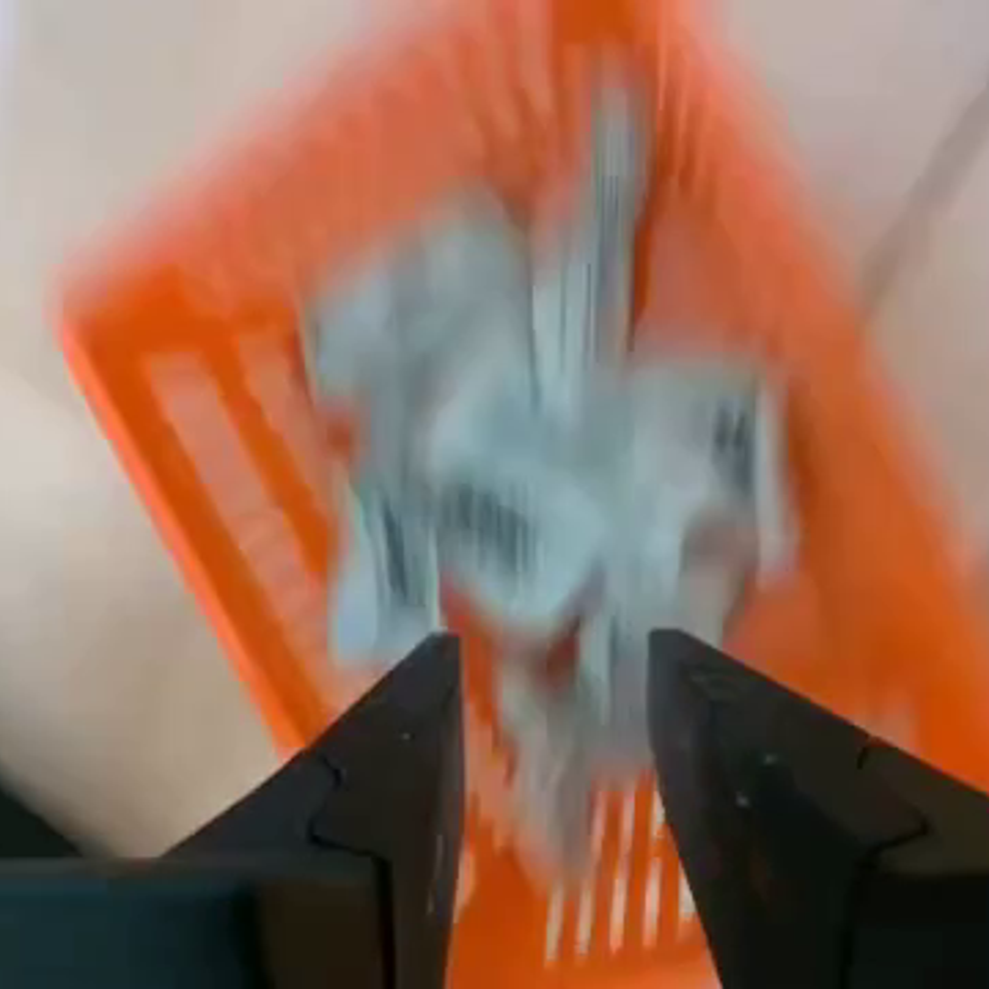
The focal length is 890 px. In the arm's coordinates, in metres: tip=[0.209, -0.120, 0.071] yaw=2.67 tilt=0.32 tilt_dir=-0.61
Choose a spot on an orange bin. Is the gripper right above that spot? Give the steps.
Orange bin: pixel (185, 440)
Spot straight below the gripper: (630, 499)
Offset right in the image ≈ -0.078 m
Offset up in the image ≈ 0.014 m
Image right, in the arm's axes = (cos(yaw), sin(yaw)) = (cos(2.67), sin(2.67)) = (-0.891, 0.454)
Image up, in the arm's axes = (-sin(yaw), cos(yaw)) = (-0.454, -0.891)
Move = offset right * image right + offset up * image up = -0.078 * (-0.891, 0.454) + 0.014 * (-0.454, -0.891) = (0.063, -0.048) m
New position = tip + move = (0.209, -0.120) + (0.063, -0.048) = (0.272, -0.168) m
Length of the move = sqrt(0.063^2 + (-0.048)^2) = 0.079 m
Lined up (within 0.02 m)? 0.079 >= 0.02, so no
